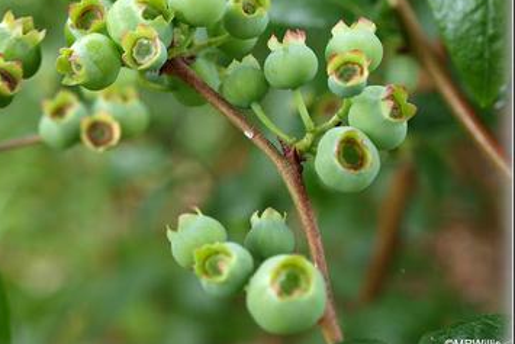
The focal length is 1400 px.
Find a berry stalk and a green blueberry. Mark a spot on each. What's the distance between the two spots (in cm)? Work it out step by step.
Berry stalk: at (289, 177), depth ≈ 15.8 cm
Green blueberry: at (286, 295), depth ≈ 14.7 cm
Offset in the image plane ≈ 1.2 cm
Depth offset = 15.8 - 14.7 = 1.1 cm
Distance = sqrt(offset in the image plane^2 + depth offset^2) = sqrt(1.2^2 + 1.1^2) = 1.6 cm
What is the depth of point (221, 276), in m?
0.152
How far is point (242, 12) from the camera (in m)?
0.166
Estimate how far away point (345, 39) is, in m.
0.163
